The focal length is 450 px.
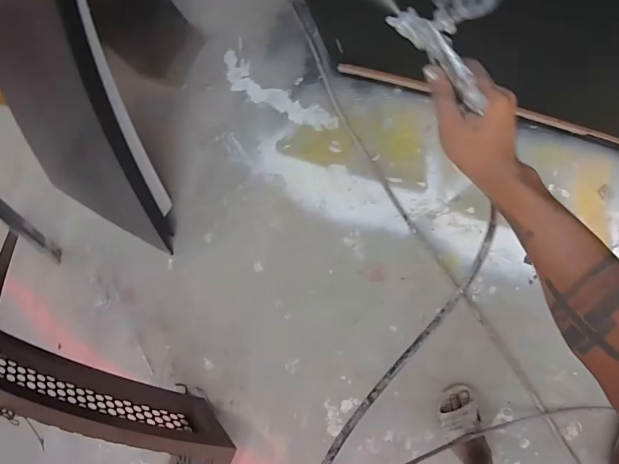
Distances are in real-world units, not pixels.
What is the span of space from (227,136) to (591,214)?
3.765 ft

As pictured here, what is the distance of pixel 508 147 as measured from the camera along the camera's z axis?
37.9 cm

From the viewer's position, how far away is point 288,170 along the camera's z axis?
1.328 meters

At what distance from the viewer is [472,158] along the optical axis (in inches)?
15.50

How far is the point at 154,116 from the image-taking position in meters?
1.483

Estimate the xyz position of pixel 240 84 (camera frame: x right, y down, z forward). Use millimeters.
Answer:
(-252, -474, 1429)

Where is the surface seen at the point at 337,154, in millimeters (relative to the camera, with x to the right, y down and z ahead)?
(79, -224, 1286)

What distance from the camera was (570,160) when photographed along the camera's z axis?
1057mm

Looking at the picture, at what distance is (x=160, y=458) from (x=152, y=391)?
0.857 feet

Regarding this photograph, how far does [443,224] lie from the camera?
1.154 m

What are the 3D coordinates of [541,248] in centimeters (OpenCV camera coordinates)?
(21.0, 1.7, 36.7)

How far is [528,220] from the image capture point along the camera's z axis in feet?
1.216

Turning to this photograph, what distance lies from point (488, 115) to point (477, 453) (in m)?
0.931

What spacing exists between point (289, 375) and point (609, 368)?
3.295ft

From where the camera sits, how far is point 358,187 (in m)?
1.247

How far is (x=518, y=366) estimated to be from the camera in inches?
40.86

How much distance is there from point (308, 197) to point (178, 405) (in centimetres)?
73.9
